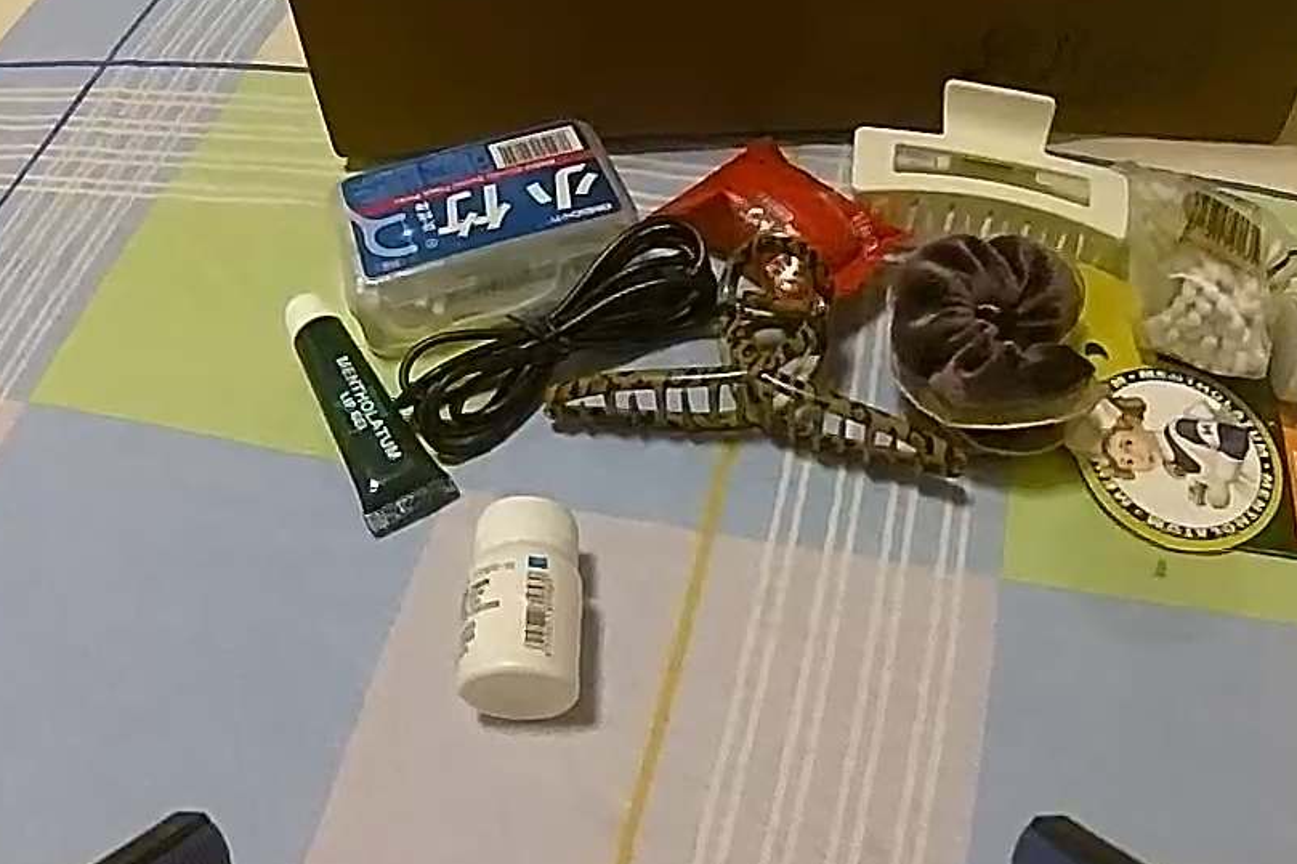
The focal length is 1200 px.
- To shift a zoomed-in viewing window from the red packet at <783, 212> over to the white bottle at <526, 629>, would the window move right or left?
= left
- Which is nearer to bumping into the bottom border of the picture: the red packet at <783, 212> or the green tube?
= the green tube
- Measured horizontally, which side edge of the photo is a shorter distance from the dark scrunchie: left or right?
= right
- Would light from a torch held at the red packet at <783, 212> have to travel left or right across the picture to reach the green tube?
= left
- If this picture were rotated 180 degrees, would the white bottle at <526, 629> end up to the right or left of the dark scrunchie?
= right
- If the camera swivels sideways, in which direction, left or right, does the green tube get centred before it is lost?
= left
